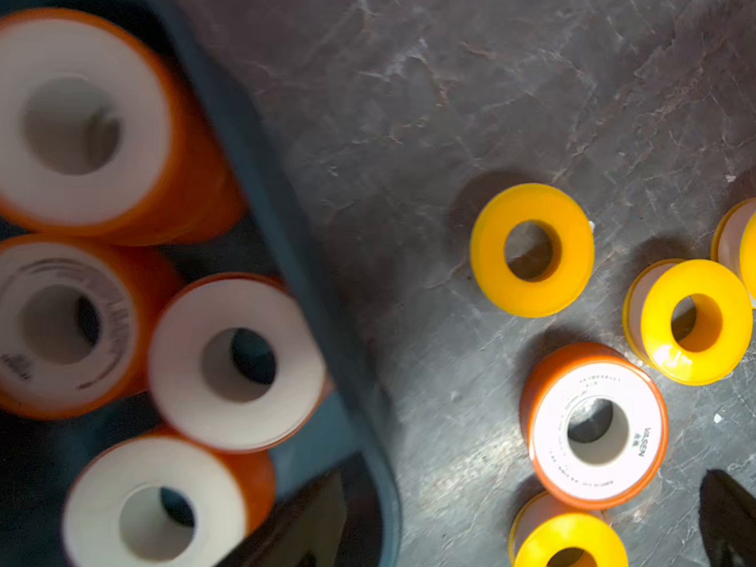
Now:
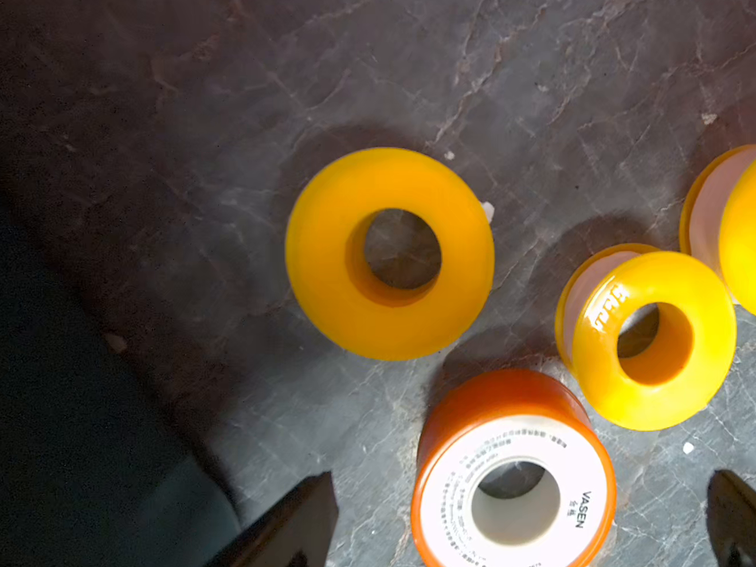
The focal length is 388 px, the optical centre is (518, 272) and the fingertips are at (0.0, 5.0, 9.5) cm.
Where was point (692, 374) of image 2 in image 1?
[722, 347]
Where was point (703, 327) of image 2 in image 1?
[729, 312]
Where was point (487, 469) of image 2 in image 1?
[580, 402]
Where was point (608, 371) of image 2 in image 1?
[664, 339]
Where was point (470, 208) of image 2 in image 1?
[581, 224]
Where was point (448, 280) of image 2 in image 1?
[564, 268]
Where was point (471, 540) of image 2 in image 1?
[565, 456]
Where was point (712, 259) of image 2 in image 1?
[735, 267]
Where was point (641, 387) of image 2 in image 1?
[686, 353]
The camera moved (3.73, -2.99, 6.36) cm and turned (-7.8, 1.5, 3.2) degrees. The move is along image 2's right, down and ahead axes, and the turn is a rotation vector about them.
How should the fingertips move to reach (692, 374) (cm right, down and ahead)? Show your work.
In image 1: (722, 347)
Lens distortion: small
With the camera's turn undone = (722, 347) rotated by (7.8, -1.5, -3.2) degrees = (709, 282)
Shift in y = 282 - 374 = -92 px
Pixels from centre = 282 - 272 = 10 px
Depth = (focal length * move down - pixels from centre * move ahead) / shift = (388 * (-2.99) - 10 * 6.36) / (-92) = (-1160.12 - 63.6) / (-92) = -1223.72 / (-92) = 13.3 cm
Right of the camera: about 6.0 cm
Down from the camera: about 3.3 cm
From the fingertips = (right, down, depth) - fingertips = (6.0, 3.3, 13.3) - (0.0, 5.0, 9.5) = (6.0, -1.7, 3.8) cm
Between the fingers? no
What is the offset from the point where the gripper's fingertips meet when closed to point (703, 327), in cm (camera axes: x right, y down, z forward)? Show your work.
In image 1: (729, 312)
Lens distortion: small
With the camera's turn undone = (729, 312) rotated by (7.8, -1.5, -3.2) degrees = (716, 248)
Shift in y = 248 - 327 = -79 px
Pixels from centre = 248 - 272 = -24 px
Depth = (focal length * move down - pixels from centre * move ahead) / shift = (388 * (-2.99) - (-24) * 6.36) / (-79) = (-1160.12 - (-152.64)) / (-79) = -1007.48 / (-79) = 12.8 cm
Right of the camera = (x - centre x) * depth / focal length = (703 - 518) * 12.8 / 388 = 6.1 cm
Down from the camera = (y - centre y) * depth / focal length = (327 - 272) * 12.8 / 388 = 1.8 cm
From the fingertips = (right, down, depth) - fingertips = (6.1, 1.8, 12.8) - (0.0, 5.0, 9.5) = (6.1, -3.2, 3.3) cm
Between the fingers? no
